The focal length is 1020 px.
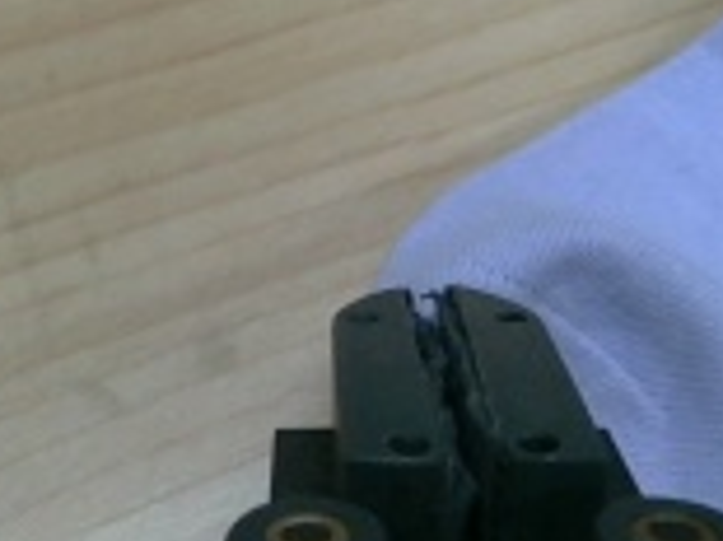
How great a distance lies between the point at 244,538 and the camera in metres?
0.071

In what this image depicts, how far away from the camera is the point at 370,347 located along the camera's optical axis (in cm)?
9.4

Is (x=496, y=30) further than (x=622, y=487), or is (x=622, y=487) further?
(x=496, y=30)

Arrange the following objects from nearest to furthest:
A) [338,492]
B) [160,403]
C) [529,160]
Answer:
[338,492]
[160,403]
[529,160]

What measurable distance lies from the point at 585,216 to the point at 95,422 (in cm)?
7.1

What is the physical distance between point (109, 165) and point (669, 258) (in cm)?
8.1

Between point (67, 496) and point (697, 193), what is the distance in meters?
0.097

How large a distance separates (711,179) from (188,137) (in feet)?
0.256

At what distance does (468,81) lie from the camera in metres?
0.165

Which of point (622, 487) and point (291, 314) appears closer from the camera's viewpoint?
point (622, 487)

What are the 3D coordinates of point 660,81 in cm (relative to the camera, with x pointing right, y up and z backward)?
(4.7, 3.0, -16.5)

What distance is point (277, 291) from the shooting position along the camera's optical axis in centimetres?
14.5

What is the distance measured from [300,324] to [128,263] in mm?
26

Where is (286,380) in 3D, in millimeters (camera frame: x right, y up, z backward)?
(-10, -15, -139)

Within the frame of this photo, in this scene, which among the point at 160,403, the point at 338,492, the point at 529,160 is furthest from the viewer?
the point at 529,160

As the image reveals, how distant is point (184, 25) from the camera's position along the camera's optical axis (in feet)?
0.537

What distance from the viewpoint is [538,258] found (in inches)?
5.07

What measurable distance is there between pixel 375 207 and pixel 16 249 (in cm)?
5.3

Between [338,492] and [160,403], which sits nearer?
[338,492]

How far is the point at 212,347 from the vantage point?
14.0 centimetres

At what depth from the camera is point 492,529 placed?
0.077 meters

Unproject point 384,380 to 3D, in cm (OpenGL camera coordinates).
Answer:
(0.2, -1.0, -8.9)

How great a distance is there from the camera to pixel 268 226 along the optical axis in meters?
0.149
